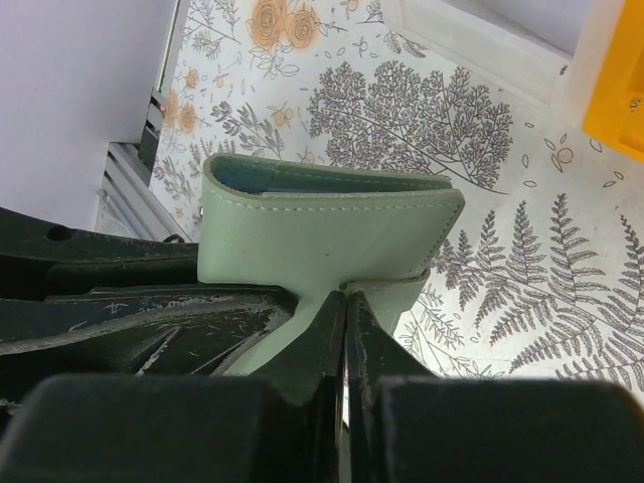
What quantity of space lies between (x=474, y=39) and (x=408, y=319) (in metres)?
0.169

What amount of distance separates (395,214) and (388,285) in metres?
0.032

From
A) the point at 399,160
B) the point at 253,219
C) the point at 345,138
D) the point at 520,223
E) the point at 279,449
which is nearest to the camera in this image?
the point at 279,449

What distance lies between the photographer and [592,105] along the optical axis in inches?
6.37

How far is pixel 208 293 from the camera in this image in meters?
0.139

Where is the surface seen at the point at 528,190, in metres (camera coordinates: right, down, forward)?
(0.109, -0.027, 0.222)

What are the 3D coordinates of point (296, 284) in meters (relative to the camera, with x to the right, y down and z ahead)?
(-0.008, 0.014, 0.140)

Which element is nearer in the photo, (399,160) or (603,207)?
(603,207)

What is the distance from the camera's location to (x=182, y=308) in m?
0.137

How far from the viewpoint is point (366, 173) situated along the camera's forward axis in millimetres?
124

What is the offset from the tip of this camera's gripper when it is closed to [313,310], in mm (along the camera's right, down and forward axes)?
(-11, 4, 0)

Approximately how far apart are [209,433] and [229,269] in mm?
106

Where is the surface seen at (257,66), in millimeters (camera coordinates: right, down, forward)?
(-53, -143, 361)

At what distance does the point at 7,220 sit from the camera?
6.08 inches

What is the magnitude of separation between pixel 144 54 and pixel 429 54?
15.75 inches

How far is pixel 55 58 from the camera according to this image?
47.8 cm

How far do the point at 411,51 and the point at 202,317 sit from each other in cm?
20.7

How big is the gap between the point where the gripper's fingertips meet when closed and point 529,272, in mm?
128

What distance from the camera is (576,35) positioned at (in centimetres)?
19.6

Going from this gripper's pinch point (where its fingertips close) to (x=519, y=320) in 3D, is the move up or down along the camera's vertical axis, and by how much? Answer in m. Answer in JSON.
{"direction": "down", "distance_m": 0.023}

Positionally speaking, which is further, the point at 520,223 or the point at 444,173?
the point at 444,173

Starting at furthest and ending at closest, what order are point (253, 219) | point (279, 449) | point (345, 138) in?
1. point (345, 138)
2. point (253, 219)
3. point (279, 449)

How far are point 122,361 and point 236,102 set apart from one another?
0.283 meters

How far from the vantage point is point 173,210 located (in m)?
0.478

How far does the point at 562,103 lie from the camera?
0.173 meters

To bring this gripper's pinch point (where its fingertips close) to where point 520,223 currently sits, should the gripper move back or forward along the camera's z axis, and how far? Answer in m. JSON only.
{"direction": "forward", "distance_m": 0.078}
